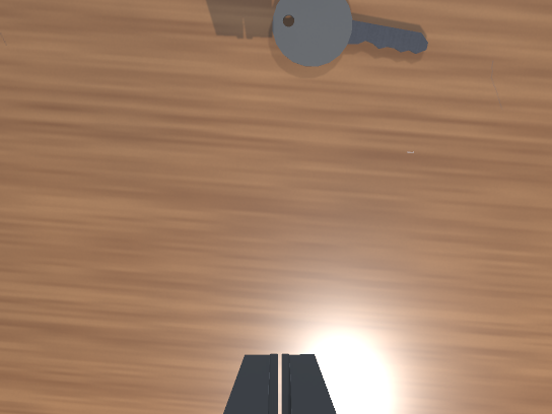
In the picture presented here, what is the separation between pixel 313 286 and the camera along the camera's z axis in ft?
0.655

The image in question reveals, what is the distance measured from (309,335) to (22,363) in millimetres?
122

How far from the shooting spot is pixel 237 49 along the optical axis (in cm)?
17.8

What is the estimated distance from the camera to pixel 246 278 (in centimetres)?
20.0

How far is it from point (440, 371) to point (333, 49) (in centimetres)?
13.6

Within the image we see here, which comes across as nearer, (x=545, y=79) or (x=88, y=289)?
(x=545, y=79)

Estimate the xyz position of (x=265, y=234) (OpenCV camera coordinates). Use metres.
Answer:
(-0.004, 0.011, 0.195)

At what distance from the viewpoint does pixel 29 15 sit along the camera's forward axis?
0.179 m

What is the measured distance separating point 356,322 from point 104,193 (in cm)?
11.2

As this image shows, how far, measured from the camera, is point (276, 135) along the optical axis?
18.5 centimetres

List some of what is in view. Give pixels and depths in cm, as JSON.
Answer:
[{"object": "key", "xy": [330, 27], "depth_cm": 17.2}]

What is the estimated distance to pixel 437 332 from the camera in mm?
202

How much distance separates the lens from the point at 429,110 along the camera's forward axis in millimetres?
180

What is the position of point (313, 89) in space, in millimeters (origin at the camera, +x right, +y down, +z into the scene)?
(13, -42, 181)

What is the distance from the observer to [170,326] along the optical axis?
207 millimetres

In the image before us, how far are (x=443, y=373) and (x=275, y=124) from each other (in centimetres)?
12.3
